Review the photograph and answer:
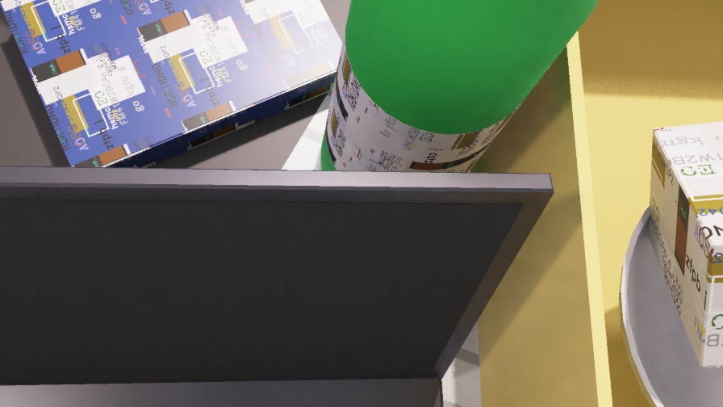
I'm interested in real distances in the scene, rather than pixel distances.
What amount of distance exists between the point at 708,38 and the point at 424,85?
33.5 cm

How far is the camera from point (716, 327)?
322 millimetres

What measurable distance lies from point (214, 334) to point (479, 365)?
171 mm

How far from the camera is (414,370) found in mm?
444

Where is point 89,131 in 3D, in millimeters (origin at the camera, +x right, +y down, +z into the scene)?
(-154, -41, 459)

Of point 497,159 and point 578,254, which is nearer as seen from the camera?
point 578,254

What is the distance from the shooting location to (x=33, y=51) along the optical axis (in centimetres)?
46.8

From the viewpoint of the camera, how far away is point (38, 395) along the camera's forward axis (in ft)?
1.418

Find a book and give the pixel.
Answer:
(169,69)

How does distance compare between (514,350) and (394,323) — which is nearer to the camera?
(394,323)

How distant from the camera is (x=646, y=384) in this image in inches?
14.13

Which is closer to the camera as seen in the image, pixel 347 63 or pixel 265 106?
pixel 347 63

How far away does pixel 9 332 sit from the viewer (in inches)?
14.48

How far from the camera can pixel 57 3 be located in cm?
47.8

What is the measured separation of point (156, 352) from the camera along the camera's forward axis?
400mm

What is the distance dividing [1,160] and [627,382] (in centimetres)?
39.4

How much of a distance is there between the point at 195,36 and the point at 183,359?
0.633 ft

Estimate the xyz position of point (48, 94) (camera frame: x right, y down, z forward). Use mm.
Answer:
(-179, -62, 462)
